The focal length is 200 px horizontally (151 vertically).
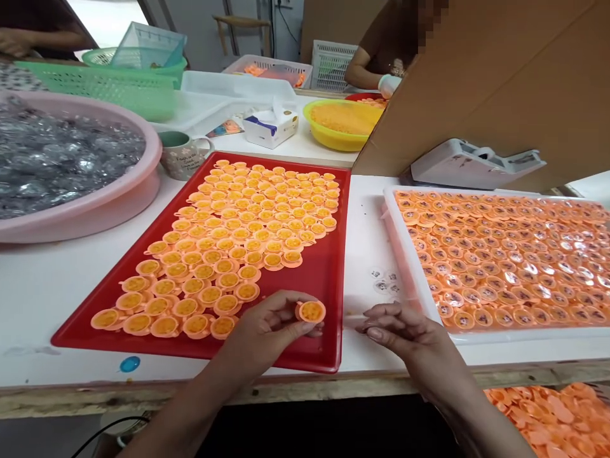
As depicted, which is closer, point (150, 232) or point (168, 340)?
point (168, 340)

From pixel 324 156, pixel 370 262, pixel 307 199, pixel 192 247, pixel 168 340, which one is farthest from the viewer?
pixel 324 156

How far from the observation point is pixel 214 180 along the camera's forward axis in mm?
457

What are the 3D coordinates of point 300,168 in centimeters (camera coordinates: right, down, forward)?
(-1.1, -20.5, 50.8)

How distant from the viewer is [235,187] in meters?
0.452

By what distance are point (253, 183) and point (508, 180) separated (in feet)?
1.904

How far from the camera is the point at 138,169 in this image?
0.317 meters

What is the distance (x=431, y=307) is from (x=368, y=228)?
0.730 ft

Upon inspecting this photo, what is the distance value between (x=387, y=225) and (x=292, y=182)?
0.256 meters

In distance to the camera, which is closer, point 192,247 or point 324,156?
point 192,247

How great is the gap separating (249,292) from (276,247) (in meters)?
0.110

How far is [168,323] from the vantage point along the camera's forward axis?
288 millimetres

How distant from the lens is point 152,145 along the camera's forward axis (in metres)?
0.348

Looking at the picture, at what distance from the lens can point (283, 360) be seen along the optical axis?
0.930ft

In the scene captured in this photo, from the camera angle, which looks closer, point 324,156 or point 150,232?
point 150,232

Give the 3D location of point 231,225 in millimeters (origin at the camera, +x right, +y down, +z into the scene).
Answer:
(-143, -10, 397)

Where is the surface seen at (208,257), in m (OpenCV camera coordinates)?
(-0.167, 0.065, 0.355)

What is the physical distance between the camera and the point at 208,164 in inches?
18.74

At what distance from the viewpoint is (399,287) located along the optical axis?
356mm

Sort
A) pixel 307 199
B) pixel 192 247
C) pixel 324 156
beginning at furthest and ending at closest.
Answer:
pixel 324 156 → pixel 307 199 → pixel 192 247

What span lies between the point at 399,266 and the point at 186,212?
17.26 inches

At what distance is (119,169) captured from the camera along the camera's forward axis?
36.3 cm

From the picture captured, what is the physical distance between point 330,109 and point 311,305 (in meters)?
0.694
